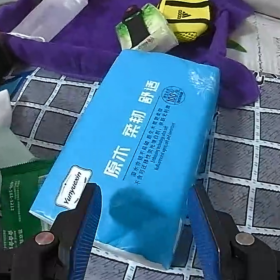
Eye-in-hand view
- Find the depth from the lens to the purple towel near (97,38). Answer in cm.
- 30.9cm
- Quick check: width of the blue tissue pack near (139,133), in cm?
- 8.9cm
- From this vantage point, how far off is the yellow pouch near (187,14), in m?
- 0.298m
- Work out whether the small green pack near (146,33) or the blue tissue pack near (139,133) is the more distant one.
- The small green pack
